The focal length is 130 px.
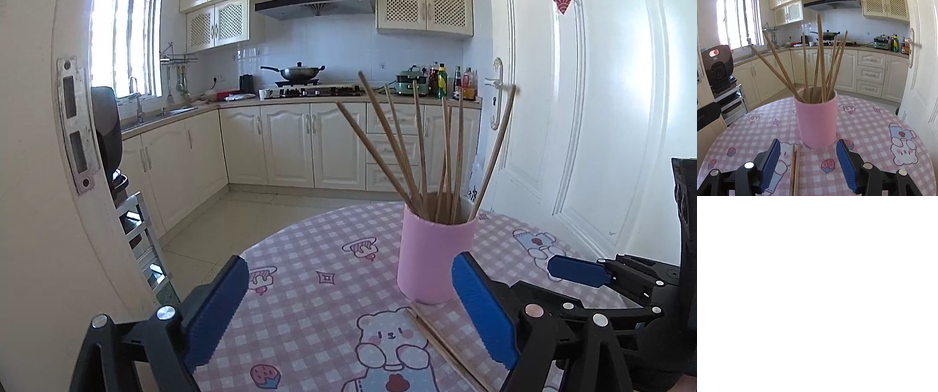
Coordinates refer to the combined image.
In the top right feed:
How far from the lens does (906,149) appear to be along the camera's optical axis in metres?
0.212

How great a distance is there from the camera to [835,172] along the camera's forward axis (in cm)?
19.4

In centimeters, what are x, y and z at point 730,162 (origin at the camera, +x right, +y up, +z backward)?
(-19.3, -14.0, -20.4)

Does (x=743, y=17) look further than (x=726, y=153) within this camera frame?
Yes

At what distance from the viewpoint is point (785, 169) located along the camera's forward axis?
0.201 metres

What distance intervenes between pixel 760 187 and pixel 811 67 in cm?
213.7

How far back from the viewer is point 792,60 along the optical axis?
2.210 m

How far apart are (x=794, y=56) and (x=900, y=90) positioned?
72.70 inches

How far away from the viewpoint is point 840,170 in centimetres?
19.7

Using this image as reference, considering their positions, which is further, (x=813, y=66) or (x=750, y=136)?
(x=813, y=66)

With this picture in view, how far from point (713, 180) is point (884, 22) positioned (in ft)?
7.812

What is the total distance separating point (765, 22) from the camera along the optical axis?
6.914ft

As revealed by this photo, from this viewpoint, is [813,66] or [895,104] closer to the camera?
[895,104]

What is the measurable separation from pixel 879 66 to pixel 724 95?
1.779 meters

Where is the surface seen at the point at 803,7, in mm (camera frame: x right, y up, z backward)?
(-219, 1726, -1901)

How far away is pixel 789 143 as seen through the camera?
0.861ft

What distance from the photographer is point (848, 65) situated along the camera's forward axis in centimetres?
178.7
